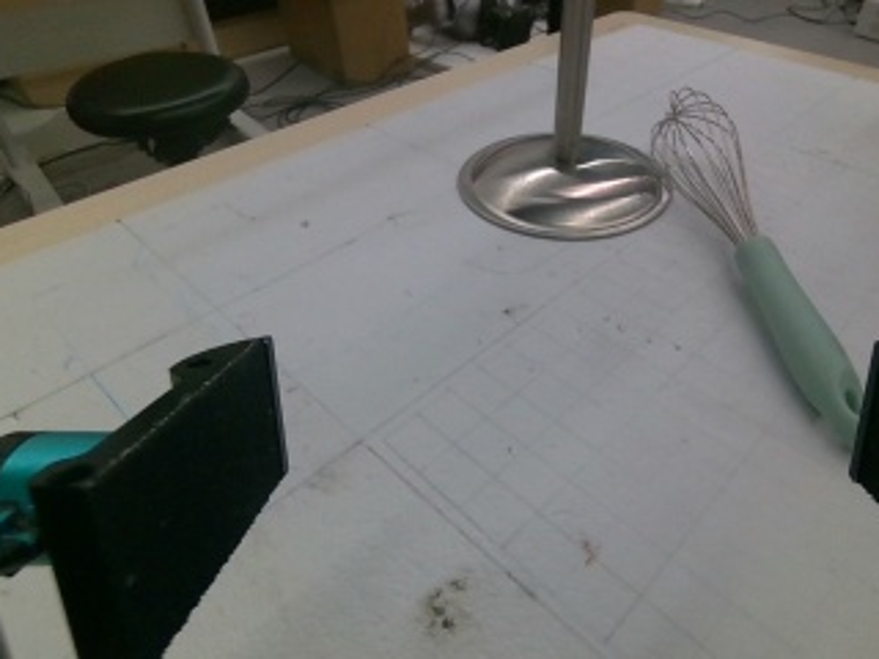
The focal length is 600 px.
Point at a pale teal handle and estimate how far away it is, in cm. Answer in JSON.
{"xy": [806, 339], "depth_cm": 27.3}
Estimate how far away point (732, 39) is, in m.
0.661
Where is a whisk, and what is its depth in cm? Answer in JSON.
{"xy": [696, 146], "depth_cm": 46.5}
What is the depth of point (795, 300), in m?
0.291
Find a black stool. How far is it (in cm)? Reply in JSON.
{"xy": [157, 100], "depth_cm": 102.9}
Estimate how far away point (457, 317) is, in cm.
31.6
